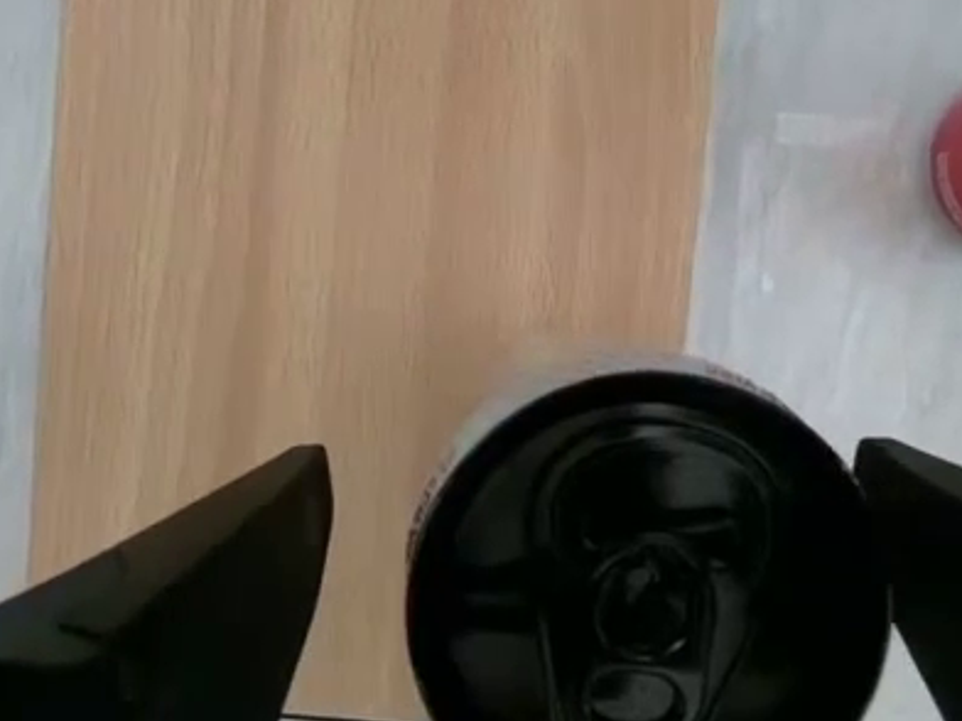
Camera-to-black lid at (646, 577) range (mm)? Approx. 89 millimeters
